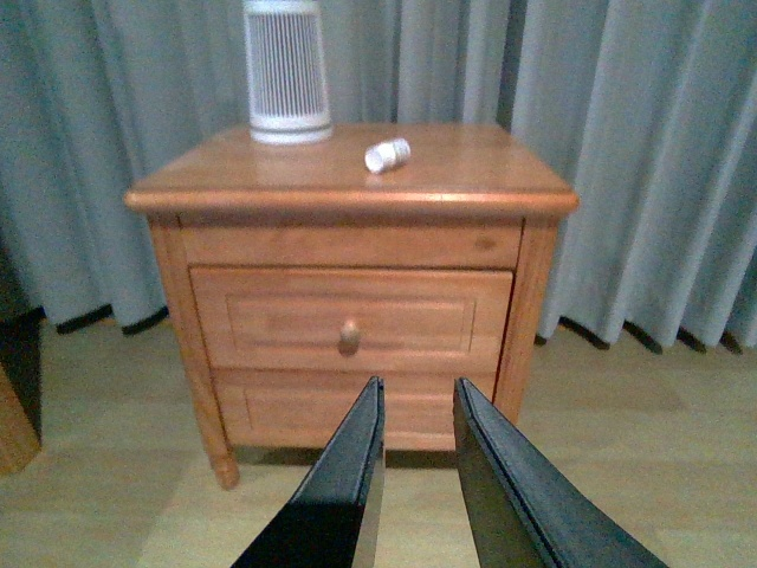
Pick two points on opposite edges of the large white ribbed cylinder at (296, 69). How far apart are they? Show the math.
Physical size ≈ 11.0 cm
Edges: (248, 73), (324, 68)
Apparent size = √((324 − 248)² + (73 − 68)²) = 76 px
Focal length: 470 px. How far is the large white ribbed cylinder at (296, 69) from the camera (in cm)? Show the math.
Depth = focal length × physical size ÷ apparent size = 470 × 11.0 ÷ 76 = 68.0 cm
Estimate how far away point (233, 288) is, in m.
0.566
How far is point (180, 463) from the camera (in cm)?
80.6
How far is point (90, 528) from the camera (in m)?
0.704
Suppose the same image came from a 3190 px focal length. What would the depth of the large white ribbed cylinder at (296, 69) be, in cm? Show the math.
Depth = focal length × physical size ÷ apparent size = 3190 × 11.0 ÷ 76 = 461.7 cm
